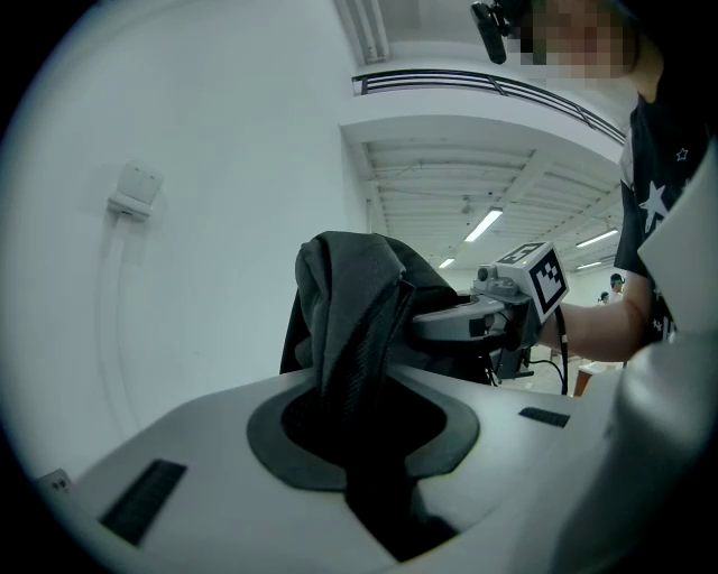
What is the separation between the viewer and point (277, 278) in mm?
515

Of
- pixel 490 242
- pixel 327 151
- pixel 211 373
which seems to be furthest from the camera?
pixel 490 242

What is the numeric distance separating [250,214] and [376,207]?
2.396m

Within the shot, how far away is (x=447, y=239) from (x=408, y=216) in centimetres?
143.1

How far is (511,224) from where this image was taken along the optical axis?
8.375 ft

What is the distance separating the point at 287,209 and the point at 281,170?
13.7 cm

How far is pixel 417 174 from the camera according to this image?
1801 mm

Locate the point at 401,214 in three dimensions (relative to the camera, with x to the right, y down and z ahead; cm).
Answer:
(72.4, -127.6, 283.8)

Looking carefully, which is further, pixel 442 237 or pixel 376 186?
pixel 442 237

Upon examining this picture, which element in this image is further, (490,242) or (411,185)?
(490,242)

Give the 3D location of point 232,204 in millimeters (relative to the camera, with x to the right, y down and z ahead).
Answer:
(-309, -198, 330)

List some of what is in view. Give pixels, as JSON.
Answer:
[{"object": "dark fabric", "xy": [359, 304]}]

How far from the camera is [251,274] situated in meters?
0.409

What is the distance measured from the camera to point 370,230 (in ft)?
6.970

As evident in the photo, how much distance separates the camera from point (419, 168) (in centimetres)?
169.6

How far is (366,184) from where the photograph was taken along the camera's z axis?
1.820 meters

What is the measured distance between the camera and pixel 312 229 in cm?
73.5

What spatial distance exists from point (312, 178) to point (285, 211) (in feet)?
0.963
